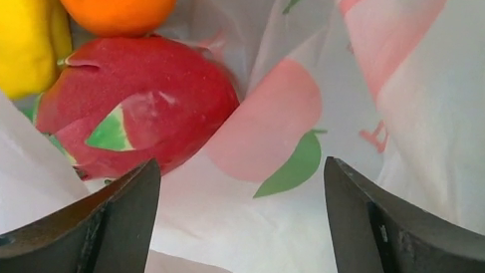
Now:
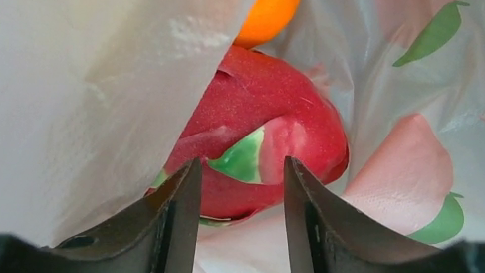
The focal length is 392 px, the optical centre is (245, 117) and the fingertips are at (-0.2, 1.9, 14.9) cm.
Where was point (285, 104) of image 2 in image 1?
[145, 80]
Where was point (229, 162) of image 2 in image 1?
[99, 138]
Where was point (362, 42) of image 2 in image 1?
out of view
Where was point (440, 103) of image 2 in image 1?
[313, 44]
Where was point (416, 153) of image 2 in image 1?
[278, 99]
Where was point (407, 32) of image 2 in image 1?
out of view
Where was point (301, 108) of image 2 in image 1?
[161, 80]
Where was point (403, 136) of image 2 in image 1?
[269, 83]
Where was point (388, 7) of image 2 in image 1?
out of view
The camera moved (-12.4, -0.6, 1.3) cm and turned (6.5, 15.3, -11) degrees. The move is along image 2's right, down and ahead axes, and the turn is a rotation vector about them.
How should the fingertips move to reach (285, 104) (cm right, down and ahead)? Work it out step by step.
Match in image 1: (145, 80)
Lens distortion: small
Corrected for the turn = (145, 80) rotated by (-6.5, -15.3, 11) degrees = (30, 92)
Parallax in x = 30 - 285 = -255 px
Pixels from centre = 30 - 245 = -215 px
Depth = (focal length × move right - pixels from centre × move ahead) / parallax = (392 × (-12.4) - (-215) × 1.3) / (-255) = (-4860.8 - (-279.5)) / (-255) = -4581.3 / (-255) = 18.0 cm
Right of the camera = (x - centre x) × depth / focal length = (285 - 245) × 18.0 / 392 = 1.8 cm
Down from the camera = (y - centre y) × depth / focal length = (104 - 117) × 18.0 / 392 = -0.6 cm
Offset = (right, down, depth) - fingertips = (1.8, -0.6, 18.0) - (-0.2, 1.9, 14.9) = (2.0, -2.5, 3.1) cm
Is that point where the fingertips would close? no
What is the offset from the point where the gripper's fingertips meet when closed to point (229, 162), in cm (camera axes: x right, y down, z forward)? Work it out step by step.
Match in image 1: (99, 138)
Lens distortion: small
Corrected for the turn = (99, 138) rotated by (-6.5, -15.3, 11) degrees = (-45, 146)
Parallax in x = -45 - 229 = -274 px
Pixels from centre = -45 - 245 = -290 px
Depth = (focal length × move right - pixels from centre × move ahead) / parallax = (392 × (-12.4) - (-290) × 1.3) / (-274) = (-4860.8 - (-377)) / (-274) = -4483.8 / (-274) = 16.4 cm
Right of the camera = (x - centre x) × depth / focal length = (229 - 245) × 16.4 / 392 = -0.7 cm
Down from the camera = (y - centre y) × depth / focal length = (162 - 117) × 16.4 / 392 = 1.9 cm
Offset = (right, down, depth) - fingertips = (-0.7, 1.9, 16.4) - (-0.2, 1.9, 14.9) = (-0.5, 0.0, 1.5) cm
Is that point where the fingertips would close? maybe
